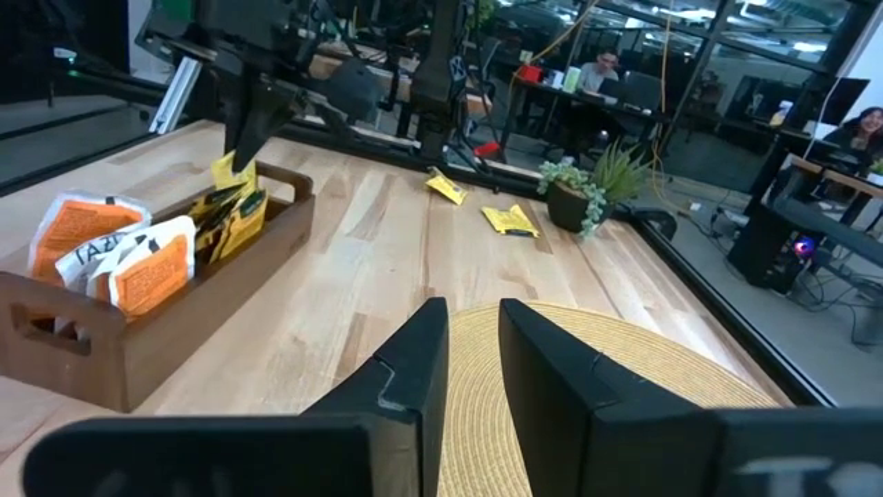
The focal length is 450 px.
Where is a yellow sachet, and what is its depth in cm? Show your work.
Pixel: (439, 184)
Edges: (432, 177), (464, 198)
Apparent size = sqrt((464 - 432)**2 + (198 - 177)**2) = 38 px
True size ~ 6.0 cm
Depth = focal length * true size / apparent size = 450 * 6.0 / 38 = 71.1 cm
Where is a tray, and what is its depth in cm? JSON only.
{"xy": [108, 370], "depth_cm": 22.3}
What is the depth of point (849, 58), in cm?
344.9
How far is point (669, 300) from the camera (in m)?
0.54
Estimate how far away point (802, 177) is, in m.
3.33
